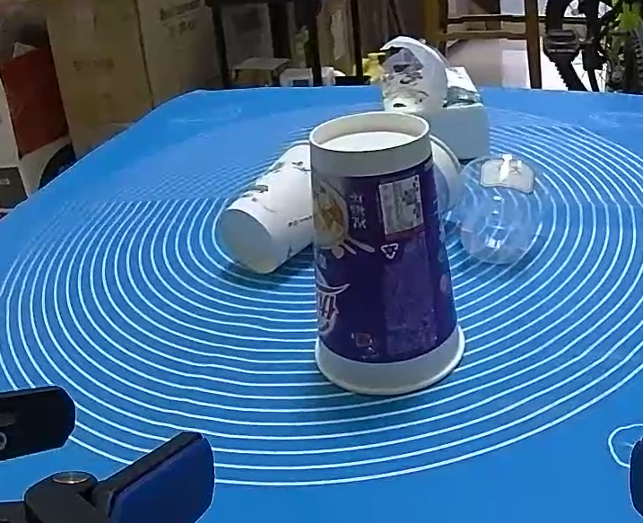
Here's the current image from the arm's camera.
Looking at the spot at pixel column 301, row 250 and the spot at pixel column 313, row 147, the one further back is the spot at pixel column 301, row 250.
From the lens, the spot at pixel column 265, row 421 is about 33 centimeters away.
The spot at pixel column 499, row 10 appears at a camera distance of 294 centimeters.
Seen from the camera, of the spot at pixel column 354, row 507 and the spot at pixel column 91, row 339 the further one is the spot at pixel column 91, row 339.
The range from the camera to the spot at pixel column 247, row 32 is 128 centimeters.
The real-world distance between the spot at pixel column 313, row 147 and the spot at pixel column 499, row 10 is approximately 299 centimeters.
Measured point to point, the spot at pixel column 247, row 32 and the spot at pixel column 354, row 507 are 116 centimeters apart.
